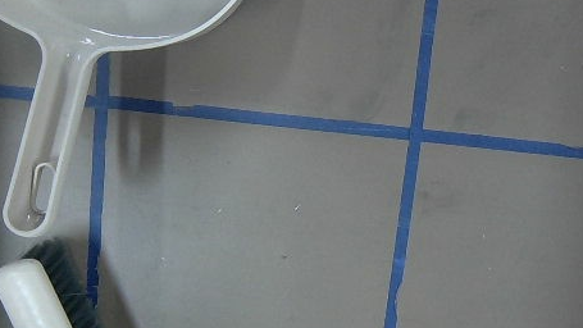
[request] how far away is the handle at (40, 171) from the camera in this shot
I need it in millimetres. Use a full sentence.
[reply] The handle at (40, 171) has a depth from the camera of 385 millimetres.
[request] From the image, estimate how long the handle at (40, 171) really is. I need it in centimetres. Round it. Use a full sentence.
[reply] The real-world length of the handle at (40, 171) comes to approximately 13 centimetres.
